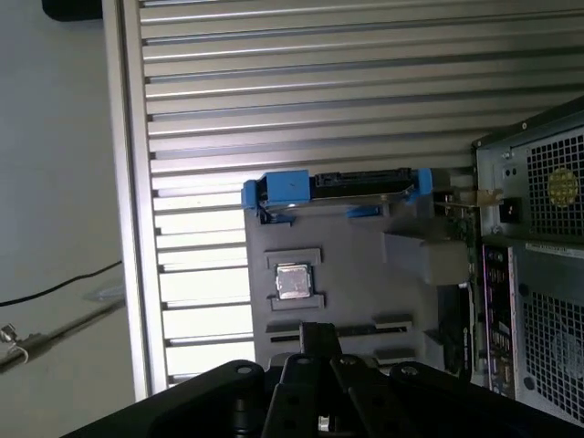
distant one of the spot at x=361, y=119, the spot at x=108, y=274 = spot at x=108, y=274
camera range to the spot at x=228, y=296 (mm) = 379
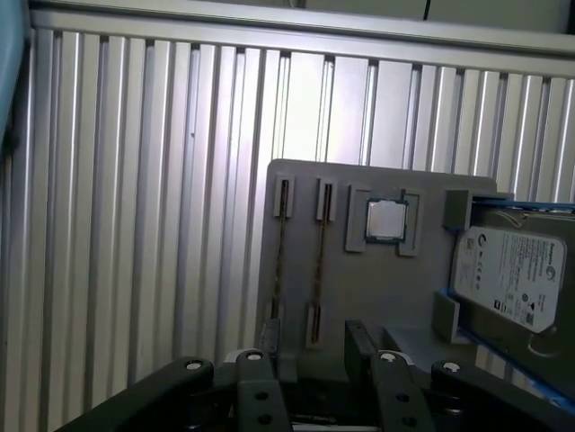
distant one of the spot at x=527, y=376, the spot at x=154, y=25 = spot at x=154, y=25
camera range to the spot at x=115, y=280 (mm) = 323
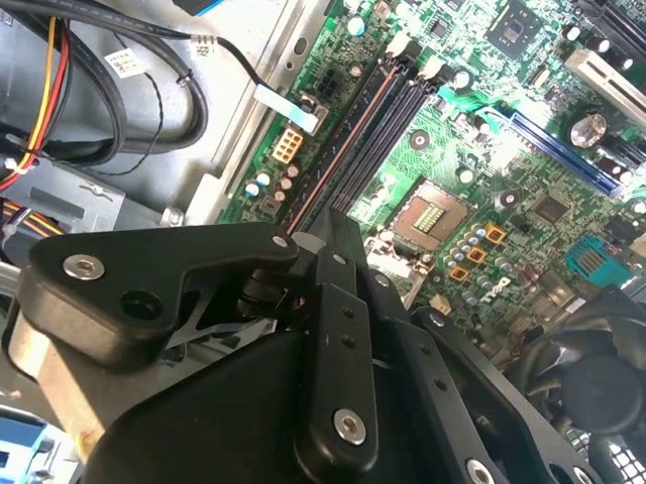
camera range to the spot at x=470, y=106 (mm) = 229
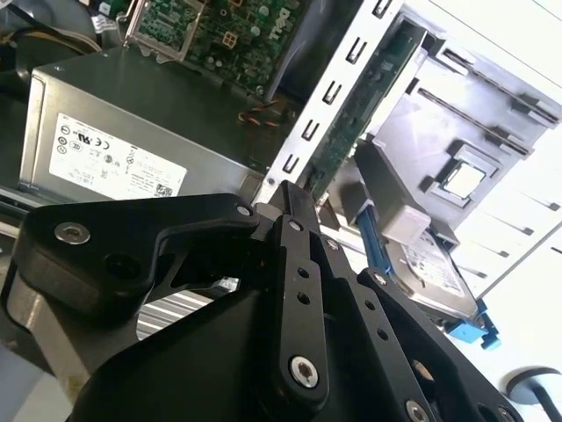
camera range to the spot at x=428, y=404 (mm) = 66
